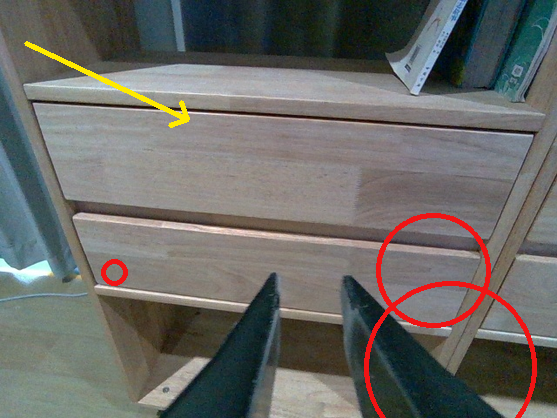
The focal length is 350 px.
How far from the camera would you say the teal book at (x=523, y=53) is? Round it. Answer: 37cm
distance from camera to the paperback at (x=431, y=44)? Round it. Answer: 37cm
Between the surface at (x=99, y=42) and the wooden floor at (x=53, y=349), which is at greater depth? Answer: The wooden floor at (x=53, y=349)
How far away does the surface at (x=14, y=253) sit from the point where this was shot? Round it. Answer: 114cm
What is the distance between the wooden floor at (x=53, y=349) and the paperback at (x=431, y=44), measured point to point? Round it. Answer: 107cm
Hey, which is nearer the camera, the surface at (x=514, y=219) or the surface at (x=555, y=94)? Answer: The surface at (x=555, y=94)
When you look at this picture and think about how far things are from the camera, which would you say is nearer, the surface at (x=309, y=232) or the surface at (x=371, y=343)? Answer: The surface at (x=371, y=343)
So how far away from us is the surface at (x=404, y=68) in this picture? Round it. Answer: 44cm
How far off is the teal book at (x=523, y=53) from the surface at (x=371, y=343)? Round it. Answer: 43cm
